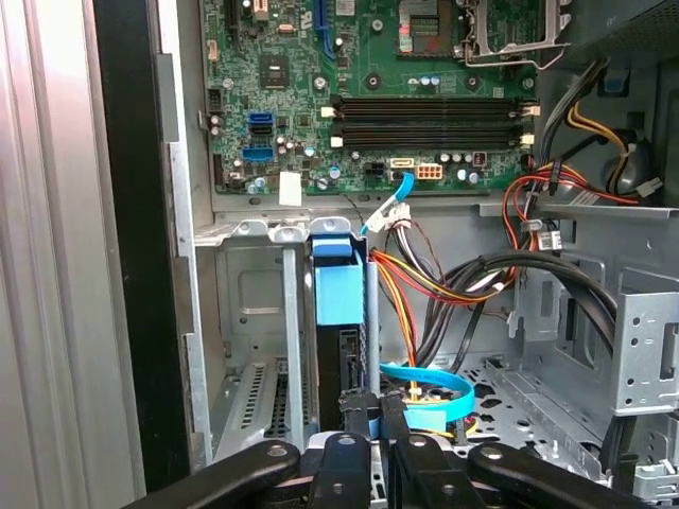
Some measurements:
1. Find the depth of the spot at <676, 111>.
Around 0.324 m.
2. How far into the scene is the spot at <644, 89>, counting from the camera?
Around 0.340 m.
3. What distance is the spot at <519, 314> from the camera at?
Around 0.304 m.
4. Quick one: depth of the spot at <430, 71>?
Around 0.315 m.
